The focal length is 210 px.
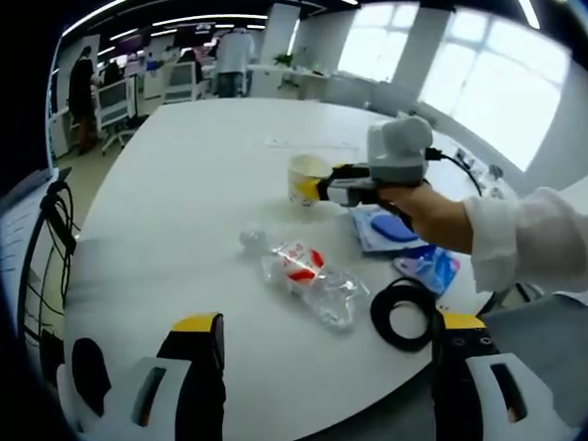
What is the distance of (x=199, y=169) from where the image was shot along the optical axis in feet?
1.387

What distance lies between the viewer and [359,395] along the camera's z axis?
16.7cm

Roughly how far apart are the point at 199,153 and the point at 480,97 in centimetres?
277.4

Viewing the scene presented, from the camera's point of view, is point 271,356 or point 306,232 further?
point 306,232

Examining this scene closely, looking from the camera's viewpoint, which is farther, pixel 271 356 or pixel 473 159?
pixel 473 159

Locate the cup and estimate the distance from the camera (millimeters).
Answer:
(305,178), 308 millimeters

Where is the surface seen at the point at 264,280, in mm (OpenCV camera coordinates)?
(-39, 77, 267)

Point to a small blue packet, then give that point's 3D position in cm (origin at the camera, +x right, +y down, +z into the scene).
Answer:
(432, 270), at (20.9, 7.7, 26.7)

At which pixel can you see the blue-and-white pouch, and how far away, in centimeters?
(391, 229), 35.2 centimeters

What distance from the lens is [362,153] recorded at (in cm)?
61.5

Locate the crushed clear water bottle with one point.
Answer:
[305,278]

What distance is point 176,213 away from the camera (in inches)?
12.77

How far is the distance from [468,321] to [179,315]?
0.274 meters

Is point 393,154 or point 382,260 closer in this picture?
point 393,154

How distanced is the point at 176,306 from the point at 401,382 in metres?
0.291

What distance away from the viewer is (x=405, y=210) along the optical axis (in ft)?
0.722

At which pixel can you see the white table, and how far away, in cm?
[200, 189], 37.6 cm

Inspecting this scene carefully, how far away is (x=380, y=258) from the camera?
0.320 m

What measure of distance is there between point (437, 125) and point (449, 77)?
0.749 meters

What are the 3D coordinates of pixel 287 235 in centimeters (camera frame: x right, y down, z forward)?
(-1.0, 2.3, 32.9)

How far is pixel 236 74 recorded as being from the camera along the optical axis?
215.4 cm

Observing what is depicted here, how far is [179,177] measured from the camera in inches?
15.56
